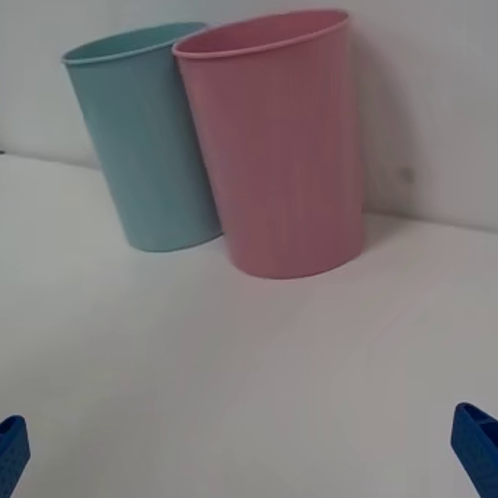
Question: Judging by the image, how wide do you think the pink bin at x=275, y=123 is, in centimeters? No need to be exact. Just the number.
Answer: 14

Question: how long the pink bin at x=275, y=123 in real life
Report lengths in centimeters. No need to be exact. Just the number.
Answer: 27

